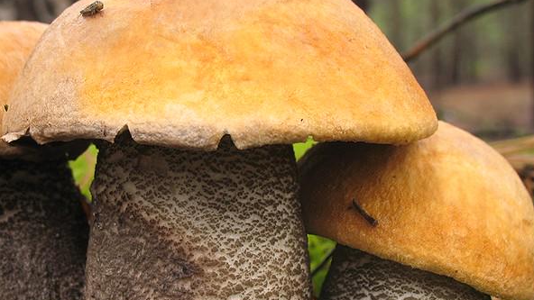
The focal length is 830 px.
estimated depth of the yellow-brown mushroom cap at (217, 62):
206 millimeters
